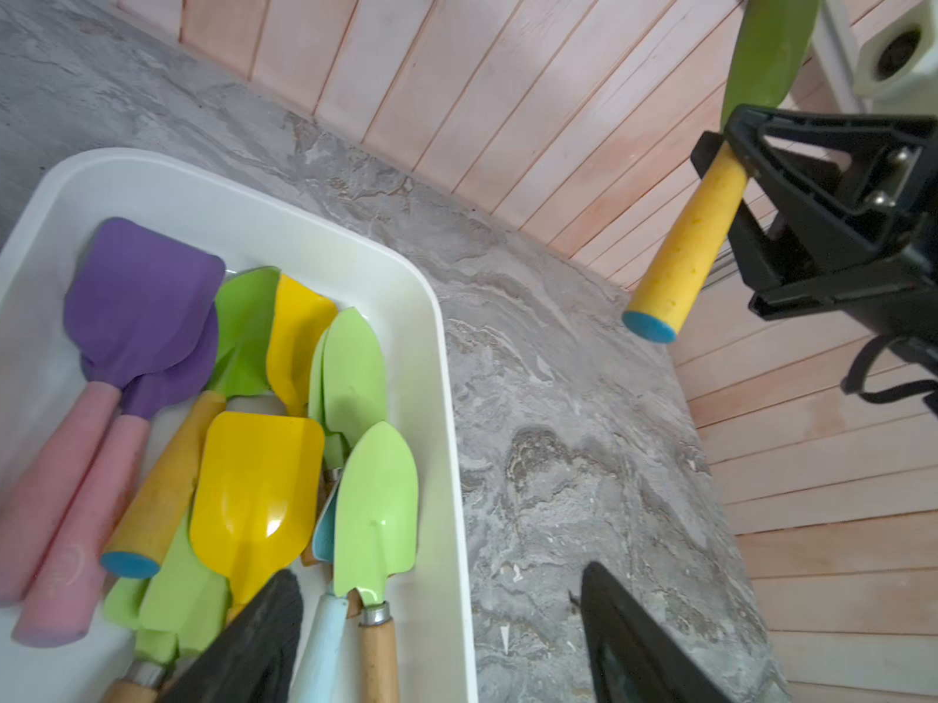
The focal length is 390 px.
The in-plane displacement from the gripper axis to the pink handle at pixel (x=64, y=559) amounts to 164 mm left and 62 mm down.
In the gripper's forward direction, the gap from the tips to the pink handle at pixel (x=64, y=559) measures 54 mm.
